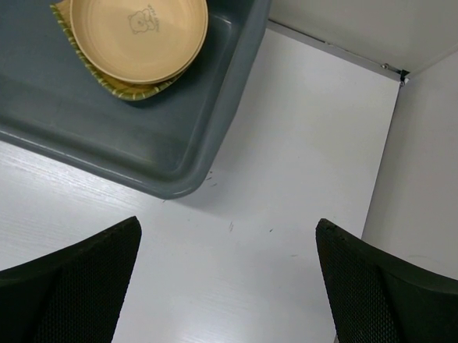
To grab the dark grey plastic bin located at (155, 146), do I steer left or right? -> left
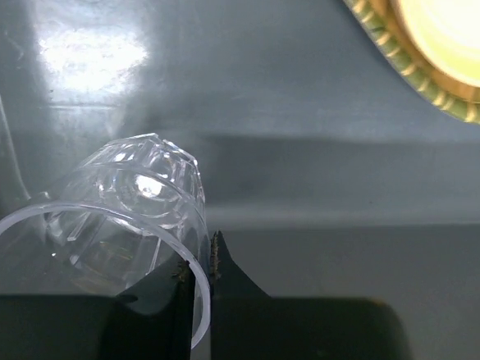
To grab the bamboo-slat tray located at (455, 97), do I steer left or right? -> right
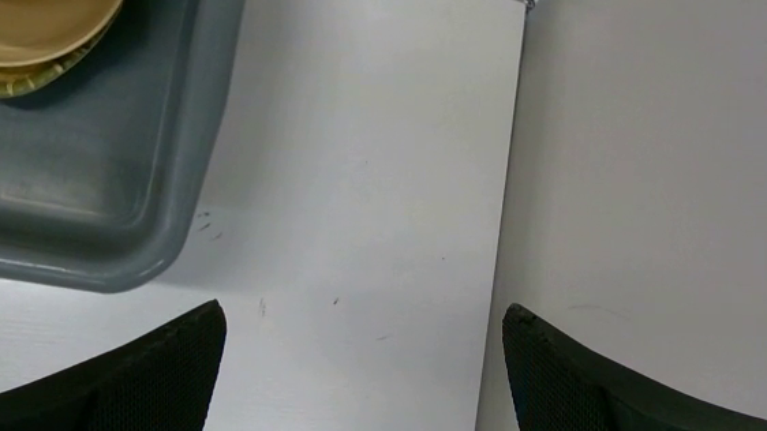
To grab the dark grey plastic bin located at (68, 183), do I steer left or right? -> left
